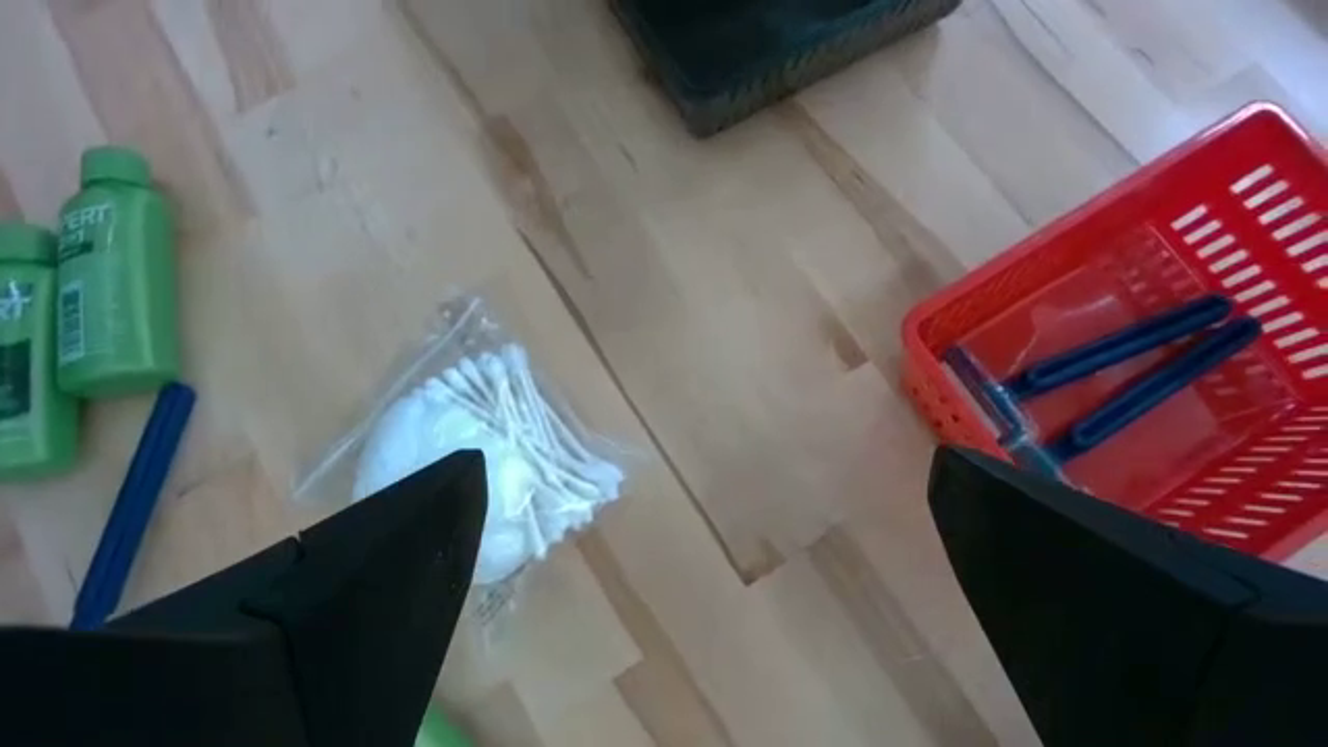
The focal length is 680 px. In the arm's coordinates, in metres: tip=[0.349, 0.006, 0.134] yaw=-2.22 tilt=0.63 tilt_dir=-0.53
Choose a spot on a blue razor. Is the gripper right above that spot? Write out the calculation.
Blue razor: at (135, 499)
Where the gripper would land: (725, 525)
Error right in the image ≈ -0.213 m
Error up in the image ≈ 0.008 m
Image right, in the arm's axes = (cos(yaw), sin(yaw)) = (cos(-2.22), sin(-2.22)) = (-0.605, -0.797)
Image up, in the arm's axes = (-sin(yaw), cos(yaw)) = (0.797, -0.605)
Move = error right * image right + error up * image up = -0.213 * (-0.605, -0.797) + 0.008 * (0.797, -0.605) = (0.135, 0.165) m
Target = tip + move = (0.349, 0.006) + (0.135, 0.165) = (0.484, 0.171) m
Distance to move = sqrt(0.135^2 + 0.165^2) = 0.213 m
Lined up (within 0.02 m)? 0.213 >= 0.02, so no
